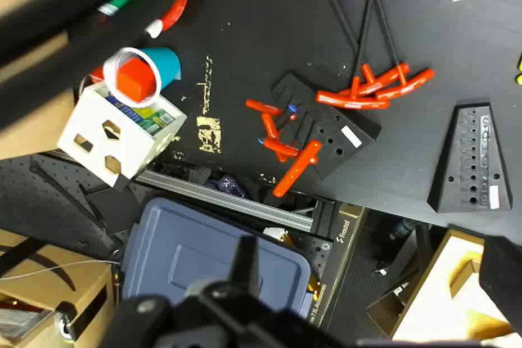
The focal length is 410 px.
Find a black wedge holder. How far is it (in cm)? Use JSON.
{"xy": [470, 160], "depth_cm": 74.0}
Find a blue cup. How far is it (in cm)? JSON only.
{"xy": [166, 64], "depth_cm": 72.6}
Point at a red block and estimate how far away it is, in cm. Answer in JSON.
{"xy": [135, 78], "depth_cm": 67.5}
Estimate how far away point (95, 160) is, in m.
0.757
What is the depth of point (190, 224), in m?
0.822
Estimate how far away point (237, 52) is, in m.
0.751
